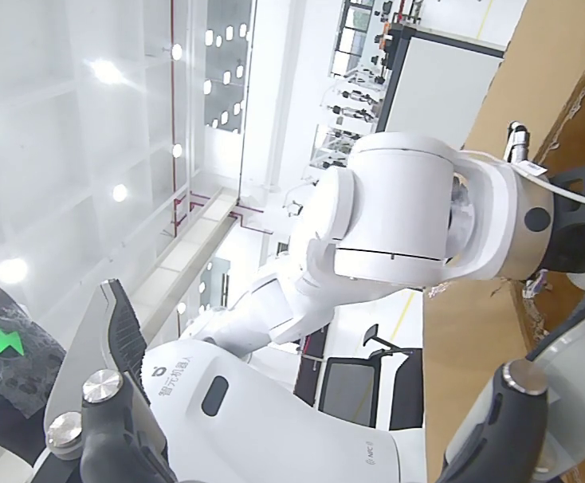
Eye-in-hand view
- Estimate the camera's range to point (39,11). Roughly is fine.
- Approx. 3.6 m.
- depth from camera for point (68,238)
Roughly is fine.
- Approx. 4.5 m.
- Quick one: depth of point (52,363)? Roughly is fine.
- Approx. 0.5 m.
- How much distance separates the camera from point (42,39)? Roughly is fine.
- Approx. 3.7 m.
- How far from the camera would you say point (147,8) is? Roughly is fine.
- Approx. 4.6 m.
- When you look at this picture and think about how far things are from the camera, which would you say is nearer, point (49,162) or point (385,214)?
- Point (385,214).
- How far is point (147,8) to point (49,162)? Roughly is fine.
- Approx. 2.2 m.
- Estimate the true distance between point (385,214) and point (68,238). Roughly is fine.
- Approx. 5.0 m.
